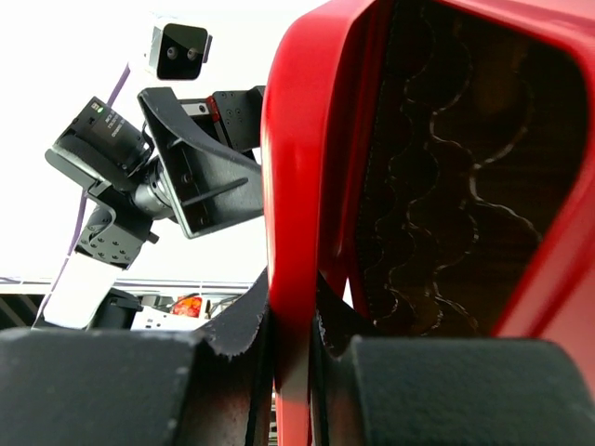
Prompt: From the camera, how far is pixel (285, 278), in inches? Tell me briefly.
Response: The distance from the camera to pixel (285, 278) is 3.7 inches.

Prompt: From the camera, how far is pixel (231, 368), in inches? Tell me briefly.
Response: The distance from the camera to pixel (231, 368) is 1.8 inches.

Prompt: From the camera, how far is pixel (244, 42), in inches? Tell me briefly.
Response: The distance from the camera to pixel (244, 42) is 22.4 inches.

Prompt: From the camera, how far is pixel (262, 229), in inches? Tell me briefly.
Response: The distance from the camera to pixel (262, 229) is 34.0 inches.

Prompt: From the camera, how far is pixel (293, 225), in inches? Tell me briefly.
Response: The distance from the camera to pixel (293, 225) is 3.5 inches.

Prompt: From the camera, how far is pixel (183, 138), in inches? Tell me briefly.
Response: The distance from the camera to pixel (183, 138) is 8.8 inches.

